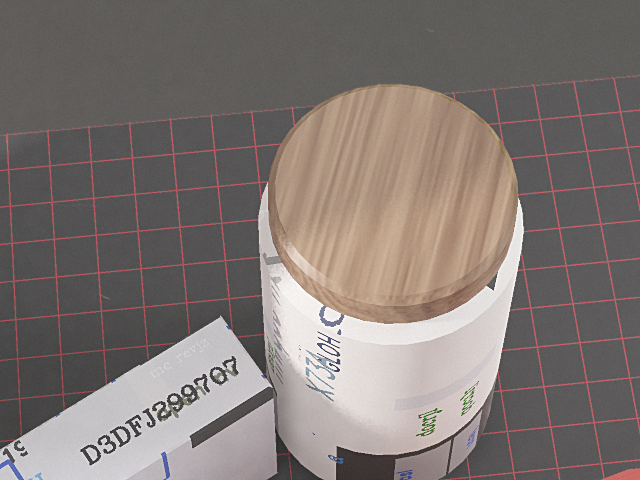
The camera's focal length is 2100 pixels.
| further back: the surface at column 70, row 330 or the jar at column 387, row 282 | the surface at column 70, row 330 |
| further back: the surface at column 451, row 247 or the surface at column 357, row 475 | the surface at column 357, row 475 |
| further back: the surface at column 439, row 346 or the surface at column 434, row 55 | the surface at column 434, row 55 |
